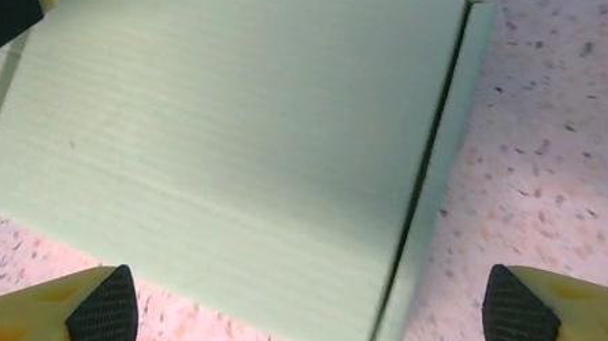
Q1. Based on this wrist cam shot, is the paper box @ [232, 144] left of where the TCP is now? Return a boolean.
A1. true

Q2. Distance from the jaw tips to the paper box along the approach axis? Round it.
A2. Still 6 centimeters.

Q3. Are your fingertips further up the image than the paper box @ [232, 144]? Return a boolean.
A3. False.

